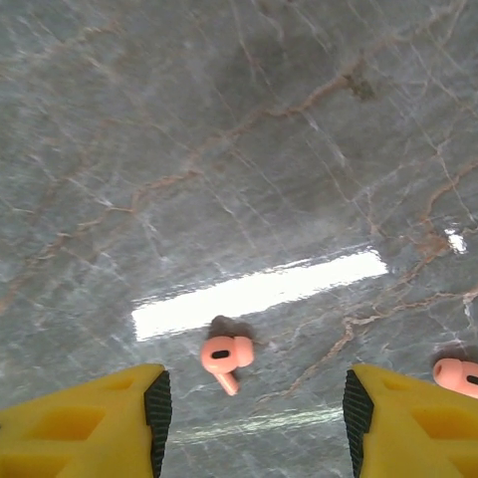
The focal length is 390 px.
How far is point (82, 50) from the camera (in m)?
0.130
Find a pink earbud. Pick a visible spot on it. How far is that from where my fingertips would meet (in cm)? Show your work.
Where the fingertips would meet: at (257, 382), depth ≈ 9.3 cm
Pink earbud: at (224, 354), depth ≈ 15.9 cm
Forward = object depth - fingertip depth = 15.9 - 9.3 = 6.6 cm
Right of the fingertips ≈ -1.3 cm
Down from the fingertips ≈ 1.3 cm
Straight-line distance = √(forward² + right² + down²) = √(6.6² + (-1.3)² + 1.3²) = 6.9 cm
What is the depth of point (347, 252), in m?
0.150
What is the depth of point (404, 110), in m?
0.129
